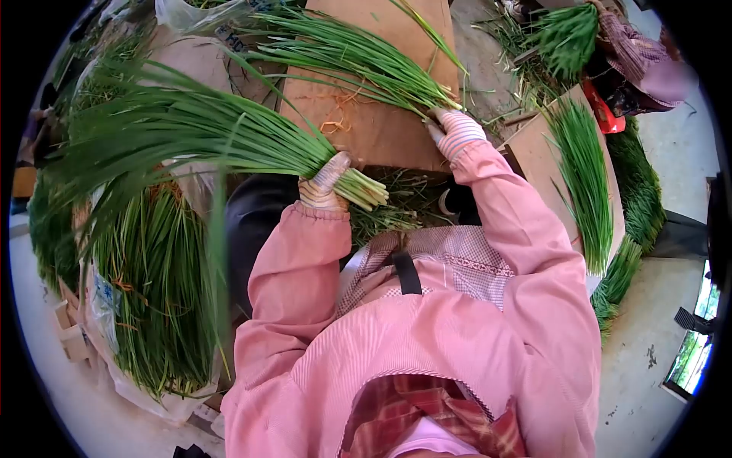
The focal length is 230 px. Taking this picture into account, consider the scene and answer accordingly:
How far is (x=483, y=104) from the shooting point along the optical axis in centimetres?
77.2

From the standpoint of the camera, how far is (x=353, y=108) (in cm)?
38.1

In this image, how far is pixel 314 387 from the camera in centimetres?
16.9

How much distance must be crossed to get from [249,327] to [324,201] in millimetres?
200

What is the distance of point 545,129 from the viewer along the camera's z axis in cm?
38.4

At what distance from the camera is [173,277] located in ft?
1.003

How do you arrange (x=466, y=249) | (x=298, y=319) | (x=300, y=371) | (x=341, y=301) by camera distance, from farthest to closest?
(x=466, y=249), (x=341, y=301), (x=298, y=319), (x=300, y=371)

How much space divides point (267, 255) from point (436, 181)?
25.73 inches

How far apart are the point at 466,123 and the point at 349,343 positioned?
348mm

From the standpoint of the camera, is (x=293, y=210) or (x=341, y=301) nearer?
(x=293, y=210)

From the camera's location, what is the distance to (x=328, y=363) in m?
0.200

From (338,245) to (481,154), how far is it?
0.791ft

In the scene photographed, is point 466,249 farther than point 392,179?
No

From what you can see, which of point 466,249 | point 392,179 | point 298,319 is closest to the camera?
point 298,319

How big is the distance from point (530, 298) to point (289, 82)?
515mm

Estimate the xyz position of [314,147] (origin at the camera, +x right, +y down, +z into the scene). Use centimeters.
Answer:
(-6.6, -10.4, 26.7)

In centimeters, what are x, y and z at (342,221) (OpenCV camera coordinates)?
(-3.5, -1.4, 31.2)

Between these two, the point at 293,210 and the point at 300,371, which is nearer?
the point at 300,371

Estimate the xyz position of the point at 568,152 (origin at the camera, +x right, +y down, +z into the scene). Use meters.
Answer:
(0.479, -0.191, 0.381)

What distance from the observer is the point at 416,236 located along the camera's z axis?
0.577 metres

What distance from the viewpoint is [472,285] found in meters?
0.390

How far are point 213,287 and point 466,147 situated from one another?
1.586ft

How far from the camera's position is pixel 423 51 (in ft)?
1.243
